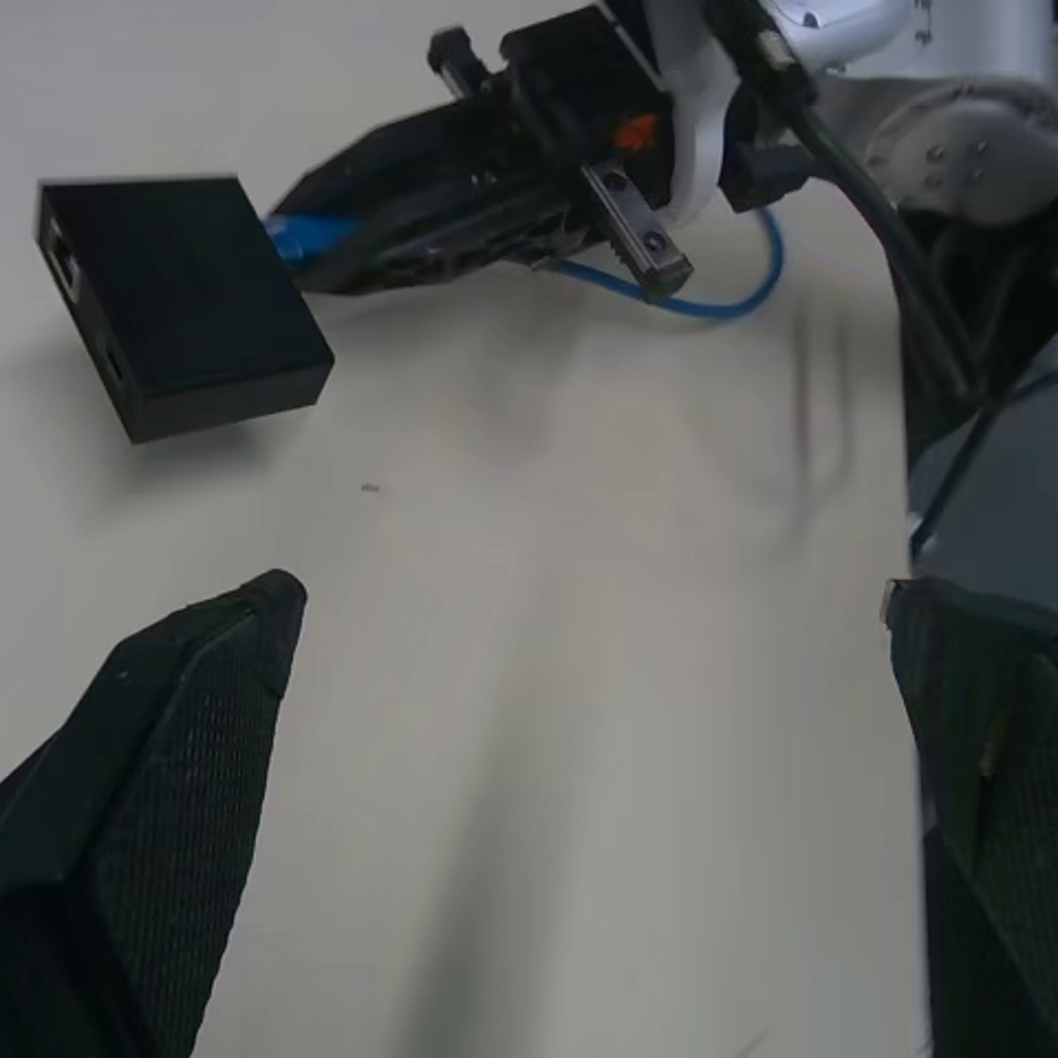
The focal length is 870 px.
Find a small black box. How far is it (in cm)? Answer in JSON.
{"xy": [199, 331], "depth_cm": 19.5}
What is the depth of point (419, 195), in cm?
22.4
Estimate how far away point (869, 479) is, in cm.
30.4
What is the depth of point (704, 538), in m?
0.26
